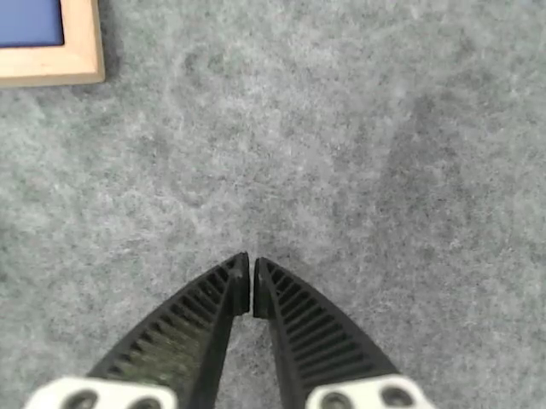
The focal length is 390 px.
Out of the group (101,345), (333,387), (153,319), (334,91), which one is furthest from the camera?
(334,91)

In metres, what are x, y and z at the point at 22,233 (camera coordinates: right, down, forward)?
(-0.080, 0.011, 0.127)

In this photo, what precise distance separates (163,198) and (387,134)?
0.287 feet

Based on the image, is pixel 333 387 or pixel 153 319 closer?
pixel 333 387

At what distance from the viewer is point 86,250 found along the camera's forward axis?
0.426 ft

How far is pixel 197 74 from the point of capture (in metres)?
0.141

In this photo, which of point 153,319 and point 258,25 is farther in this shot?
point 258,25

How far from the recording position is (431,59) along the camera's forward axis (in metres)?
0.155

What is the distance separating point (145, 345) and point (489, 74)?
161mm

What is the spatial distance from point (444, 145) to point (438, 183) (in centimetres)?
1.5

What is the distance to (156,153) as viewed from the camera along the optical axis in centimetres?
13.6

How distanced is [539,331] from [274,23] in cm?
15.8

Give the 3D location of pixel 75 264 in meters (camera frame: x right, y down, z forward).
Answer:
(-0.064, 0.021, 0.129)

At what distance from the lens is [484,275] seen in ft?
0.493

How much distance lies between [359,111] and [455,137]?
40 mm

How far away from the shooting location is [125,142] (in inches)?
5.32

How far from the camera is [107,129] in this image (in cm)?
13.5

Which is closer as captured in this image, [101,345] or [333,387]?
[333,387]

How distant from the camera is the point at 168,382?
7.7 centimetres

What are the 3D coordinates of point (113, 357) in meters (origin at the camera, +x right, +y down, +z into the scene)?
(-0.033, 0.034, 0.083)

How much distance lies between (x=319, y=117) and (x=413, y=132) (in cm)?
3.8

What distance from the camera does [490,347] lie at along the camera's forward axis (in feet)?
0.486

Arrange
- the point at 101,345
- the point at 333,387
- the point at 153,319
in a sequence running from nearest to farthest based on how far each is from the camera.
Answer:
the point at 333,387, the point at 153,319, the point at 101,345
